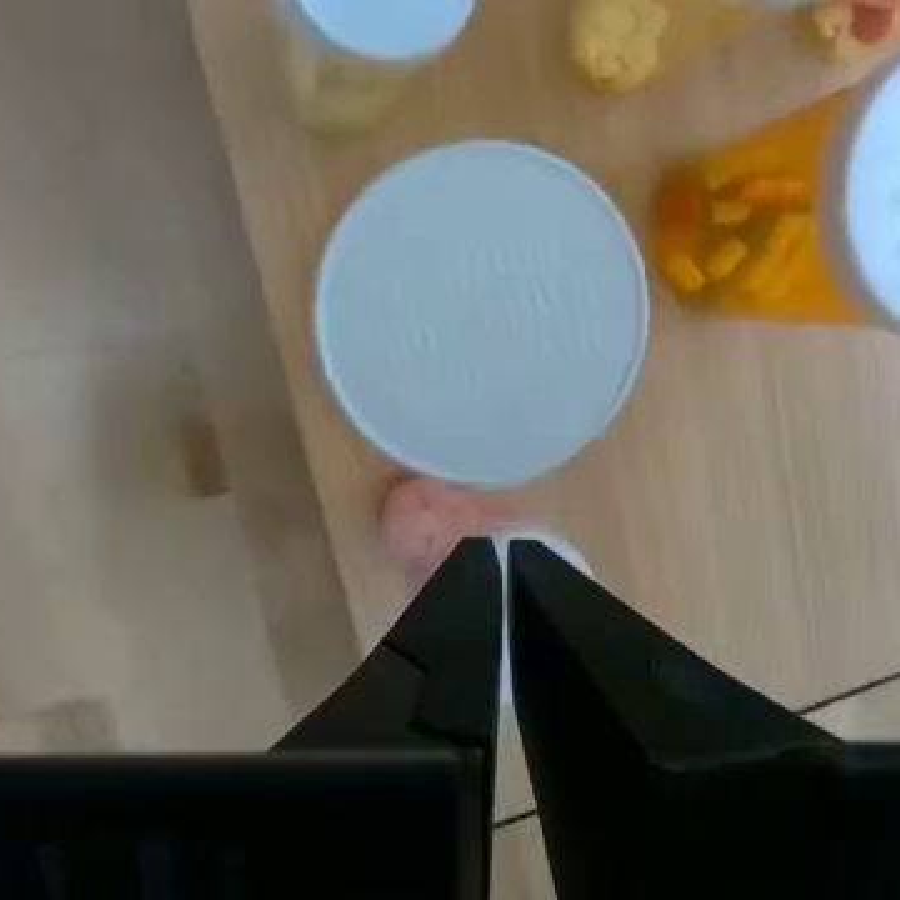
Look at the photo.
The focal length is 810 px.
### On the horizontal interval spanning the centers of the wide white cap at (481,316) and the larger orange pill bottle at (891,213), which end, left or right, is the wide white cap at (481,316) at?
left

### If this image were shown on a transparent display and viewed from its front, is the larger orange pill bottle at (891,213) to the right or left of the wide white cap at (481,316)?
right

